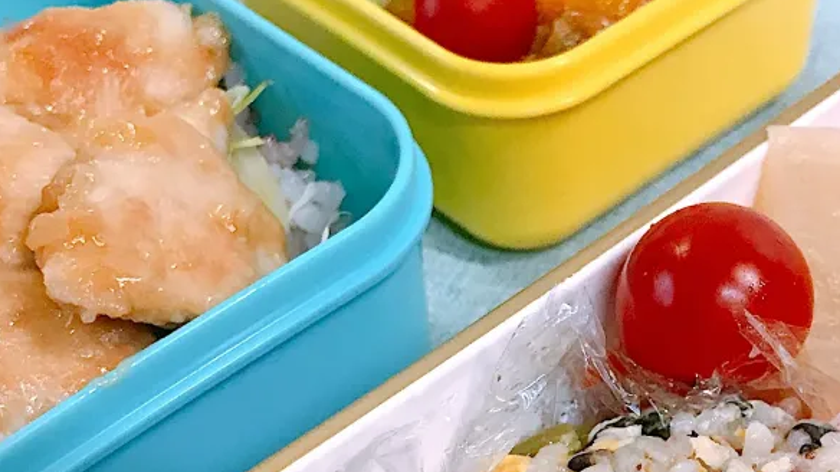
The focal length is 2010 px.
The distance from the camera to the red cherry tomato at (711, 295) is 10.5 inches.
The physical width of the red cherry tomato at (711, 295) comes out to 1.1 inches.
